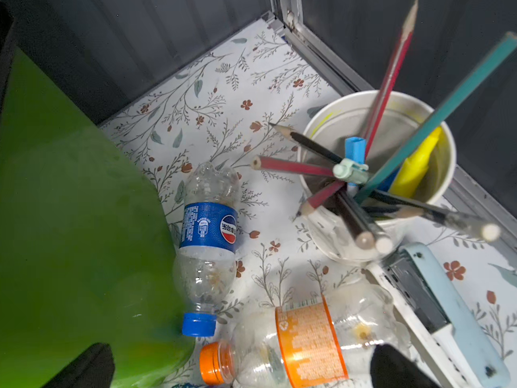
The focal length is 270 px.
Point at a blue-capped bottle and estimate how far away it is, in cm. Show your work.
Position in the image: (204, 265)
Endpoints: (179, 246), (233, 254)
Apparent span = √((233 - 179)² + (254 - 246)²) = 55 px
Actual span ≈ 5.2 cm
Distance from the camera = focal length · actual span / apparent span = 270 · 5.2 / 55 = 25.5 cm
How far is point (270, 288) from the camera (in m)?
0.271
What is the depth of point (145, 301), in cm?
22.0
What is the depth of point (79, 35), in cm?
37.3
